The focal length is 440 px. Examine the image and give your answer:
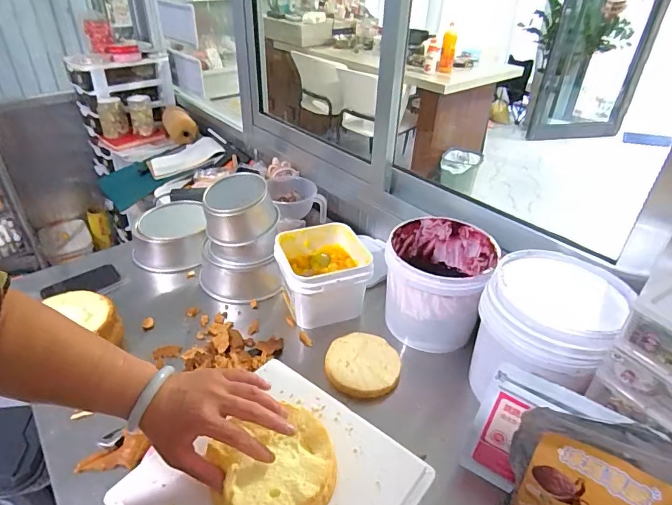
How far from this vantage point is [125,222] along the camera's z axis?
1.853m

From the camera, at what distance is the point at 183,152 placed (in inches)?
59.82

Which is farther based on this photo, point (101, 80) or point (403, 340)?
point (101, 80)

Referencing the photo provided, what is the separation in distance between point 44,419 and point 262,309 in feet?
1.394

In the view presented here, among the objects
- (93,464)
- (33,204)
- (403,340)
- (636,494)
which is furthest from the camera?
(33,204)

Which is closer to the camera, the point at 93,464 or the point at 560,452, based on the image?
the point at 560,452

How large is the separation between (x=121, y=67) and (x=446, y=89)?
1.628m

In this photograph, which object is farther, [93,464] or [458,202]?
[458,202]

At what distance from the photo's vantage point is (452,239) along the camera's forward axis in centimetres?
90.0

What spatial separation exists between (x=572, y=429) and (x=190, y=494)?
40.7 cm

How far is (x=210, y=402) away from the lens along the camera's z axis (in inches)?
17.40

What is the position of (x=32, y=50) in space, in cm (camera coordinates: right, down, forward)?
(-158.6, -105.1, 221.7)

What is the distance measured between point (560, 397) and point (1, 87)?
2.744 m

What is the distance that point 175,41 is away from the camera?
168.3 centimetres

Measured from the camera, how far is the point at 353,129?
9.034 ft

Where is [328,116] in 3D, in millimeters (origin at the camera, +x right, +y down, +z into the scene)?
(-53, -868, 2835)

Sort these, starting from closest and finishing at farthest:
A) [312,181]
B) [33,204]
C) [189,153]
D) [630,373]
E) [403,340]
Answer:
[630,373] → [403,340] → [312,181] → [189,153] → [33,204]

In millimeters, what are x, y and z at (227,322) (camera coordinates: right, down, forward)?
(-220, 140, 875)

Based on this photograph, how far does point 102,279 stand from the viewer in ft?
3.126

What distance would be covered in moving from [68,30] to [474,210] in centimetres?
237.9

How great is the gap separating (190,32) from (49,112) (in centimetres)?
77.3

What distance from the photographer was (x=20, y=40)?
2.181 meters

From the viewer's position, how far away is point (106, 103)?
1.569 m
